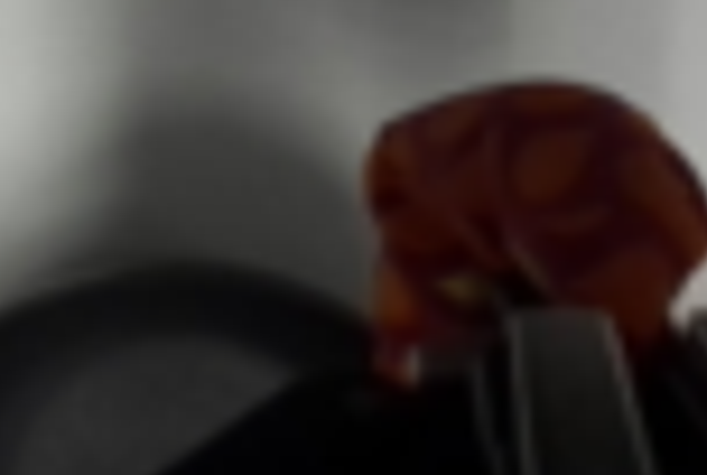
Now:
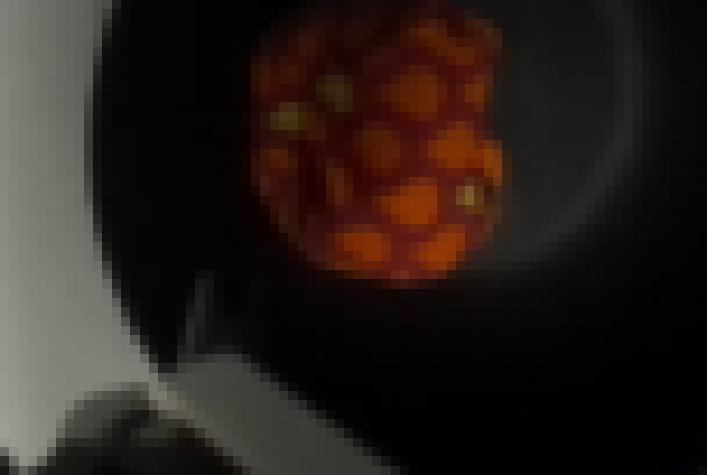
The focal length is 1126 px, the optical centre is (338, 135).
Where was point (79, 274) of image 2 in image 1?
out of view
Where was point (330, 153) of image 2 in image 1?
moved
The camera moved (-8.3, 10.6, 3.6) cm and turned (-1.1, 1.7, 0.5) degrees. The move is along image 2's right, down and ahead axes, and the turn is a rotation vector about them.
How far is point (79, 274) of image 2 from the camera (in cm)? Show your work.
Same point in image 1: out of view, so can't triangulate
Estimated depth ~ 28.7 cm
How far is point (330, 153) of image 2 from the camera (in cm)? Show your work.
Same point in image 1: it moved, so can't triangulate
Estimated depth ~ 25.2 cm
